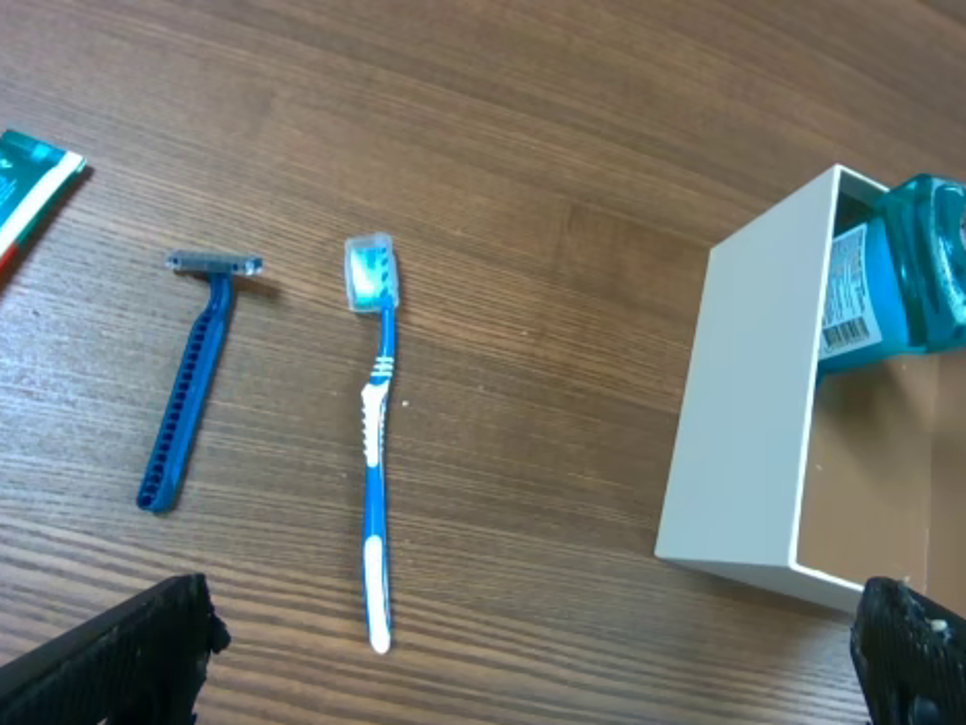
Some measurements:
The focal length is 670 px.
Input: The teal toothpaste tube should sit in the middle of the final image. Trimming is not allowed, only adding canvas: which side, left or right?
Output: left
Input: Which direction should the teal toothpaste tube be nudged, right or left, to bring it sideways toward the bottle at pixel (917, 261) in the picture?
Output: right
